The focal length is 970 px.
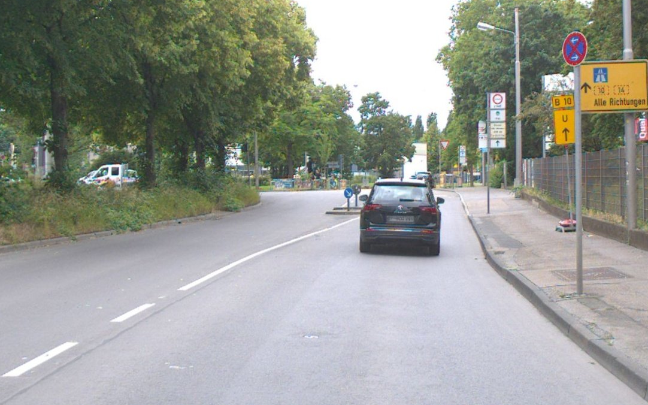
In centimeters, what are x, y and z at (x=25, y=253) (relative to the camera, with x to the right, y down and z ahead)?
(-614, 100, 2026)

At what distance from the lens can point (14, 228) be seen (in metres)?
20.9

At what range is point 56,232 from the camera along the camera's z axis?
23197 millimetres

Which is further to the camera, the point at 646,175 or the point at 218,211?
the point at 218,211

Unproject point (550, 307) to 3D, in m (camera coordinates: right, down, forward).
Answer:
(2.80, 1.23, 11.83)

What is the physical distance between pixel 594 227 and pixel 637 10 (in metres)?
5.40

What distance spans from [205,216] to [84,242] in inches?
523

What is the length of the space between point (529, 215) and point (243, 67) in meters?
11.8

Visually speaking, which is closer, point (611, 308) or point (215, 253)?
point (611, 308)

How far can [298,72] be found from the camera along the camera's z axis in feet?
151

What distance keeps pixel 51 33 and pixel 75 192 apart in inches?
180

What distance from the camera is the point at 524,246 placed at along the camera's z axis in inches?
856

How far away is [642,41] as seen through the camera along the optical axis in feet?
73.8

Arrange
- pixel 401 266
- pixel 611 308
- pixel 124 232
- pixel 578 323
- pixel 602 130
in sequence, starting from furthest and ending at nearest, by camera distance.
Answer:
pixel 602 130
pixel 124 232
pixel 401 266
pixel 611 308
pixel 578 323

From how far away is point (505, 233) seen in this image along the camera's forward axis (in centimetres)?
2678

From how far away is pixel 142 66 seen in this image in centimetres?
3526

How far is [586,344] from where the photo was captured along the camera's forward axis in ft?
30.9

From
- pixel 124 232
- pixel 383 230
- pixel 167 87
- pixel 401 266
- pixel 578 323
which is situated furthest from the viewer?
pixel 167 87

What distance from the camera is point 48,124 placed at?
35.7m

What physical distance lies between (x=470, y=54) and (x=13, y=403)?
7415cm

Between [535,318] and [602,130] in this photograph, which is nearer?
[535,318]

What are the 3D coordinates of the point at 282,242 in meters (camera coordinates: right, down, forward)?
(-1.02, 0.96, 24.03)

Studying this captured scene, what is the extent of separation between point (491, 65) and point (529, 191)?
20.1 metres
